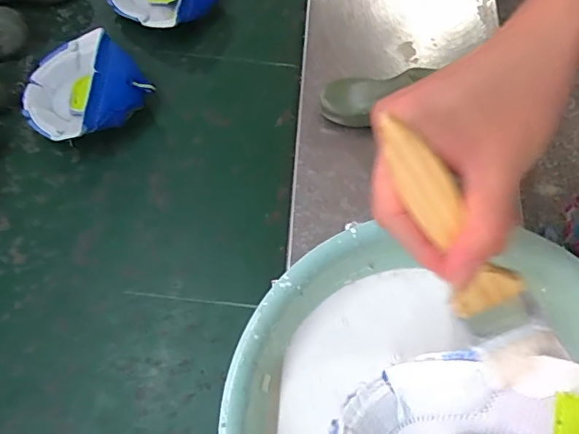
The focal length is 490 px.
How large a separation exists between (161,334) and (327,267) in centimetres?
20.3

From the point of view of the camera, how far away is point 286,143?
0.58 metres

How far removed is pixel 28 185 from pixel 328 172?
32.9cm

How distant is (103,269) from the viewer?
0.50 meters

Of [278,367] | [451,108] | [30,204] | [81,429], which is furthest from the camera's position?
[30,204]

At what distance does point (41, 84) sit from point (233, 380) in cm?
43.5

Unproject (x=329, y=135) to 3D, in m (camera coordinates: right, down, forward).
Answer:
(0.046, -0.094, 0.560)

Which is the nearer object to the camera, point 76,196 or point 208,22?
point 76,196

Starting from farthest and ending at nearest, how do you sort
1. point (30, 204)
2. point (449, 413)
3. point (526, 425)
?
1. point (30, 204)
2. point (449, 413)
3. point (526, 425)

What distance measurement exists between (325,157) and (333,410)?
0.880ft

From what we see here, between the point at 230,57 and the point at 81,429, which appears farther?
the point at 230,57

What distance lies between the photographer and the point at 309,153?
54.3 centimetres

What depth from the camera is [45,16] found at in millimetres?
621

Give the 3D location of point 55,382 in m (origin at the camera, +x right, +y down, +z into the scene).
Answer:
(-0.218, 0.155, 0.458)

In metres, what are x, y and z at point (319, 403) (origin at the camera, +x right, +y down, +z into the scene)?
(0.023, 0.148, 0.390)

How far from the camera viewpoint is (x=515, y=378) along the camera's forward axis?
10.04 inches

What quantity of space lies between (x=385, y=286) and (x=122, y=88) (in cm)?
34.6

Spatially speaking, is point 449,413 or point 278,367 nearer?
point 449,413

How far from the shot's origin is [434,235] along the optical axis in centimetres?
22.4

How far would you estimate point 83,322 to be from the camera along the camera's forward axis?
1.578 ft

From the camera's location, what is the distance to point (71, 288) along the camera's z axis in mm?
493

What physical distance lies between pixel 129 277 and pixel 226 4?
0.37 meters

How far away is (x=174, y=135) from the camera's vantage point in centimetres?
57.8
